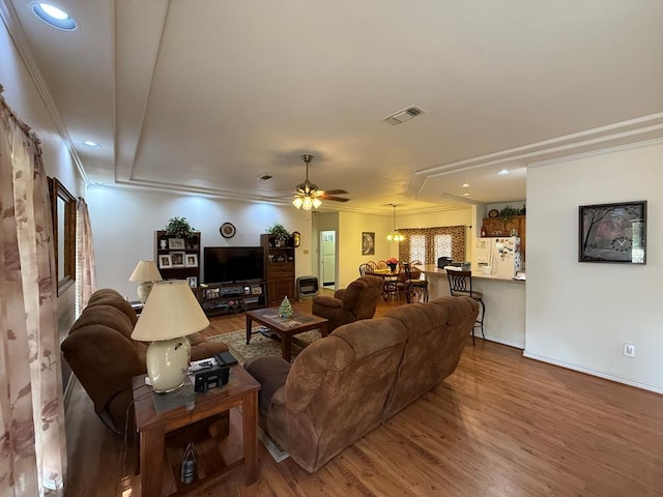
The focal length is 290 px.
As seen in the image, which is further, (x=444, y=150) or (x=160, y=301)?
(x=444, y=150)

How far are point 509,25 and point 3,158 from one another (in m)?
2.45

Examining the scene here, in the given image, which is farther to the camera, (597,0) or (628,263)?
(628,263)

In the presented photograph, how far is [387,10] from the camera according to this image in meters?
1.47

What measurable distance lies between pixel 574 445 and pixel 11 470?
11.1ft

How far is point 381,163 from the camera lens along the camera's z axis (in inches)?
163

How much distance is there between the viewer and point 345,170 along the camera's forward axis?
4.51m

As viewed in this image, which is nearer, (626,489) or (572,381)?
(626,489)

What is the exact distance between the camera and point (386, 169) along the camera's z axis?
447 centimetres

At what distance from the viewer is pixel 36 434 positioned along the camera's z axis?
164 cm

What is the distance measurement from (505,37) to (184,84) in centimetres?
214

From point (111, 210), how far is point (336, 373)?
5.91 meters

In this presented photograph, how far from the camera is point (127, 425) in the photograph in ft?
7.02

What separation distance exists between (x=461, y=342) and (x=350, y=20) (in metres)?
2.82

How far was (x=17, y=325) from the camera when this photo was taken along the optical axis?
122 centimetres

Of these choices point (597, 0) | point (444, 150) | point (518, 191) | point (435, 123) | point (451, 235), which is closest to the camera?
point (597, 0)

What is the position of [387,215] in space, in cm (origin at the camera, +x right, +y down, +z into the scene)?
(203, -118, 1052)

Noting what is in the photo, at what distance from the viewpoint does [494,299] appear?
4.64 meters

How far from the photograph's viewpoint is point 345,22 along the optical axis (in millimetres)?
1550

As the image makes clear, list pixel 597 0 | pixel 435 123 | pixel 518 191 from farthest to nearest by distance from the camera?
pixel 518 191
pixel 435 123
pixel 597 0

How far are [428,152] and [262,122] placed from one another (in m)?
2.10

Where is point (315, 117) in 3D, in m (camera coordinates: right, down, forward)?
(-0.15, -1.21, 2.69)

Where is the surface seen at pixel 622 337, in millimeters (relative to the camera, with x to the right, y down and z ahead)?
(3253, 991, 3268)
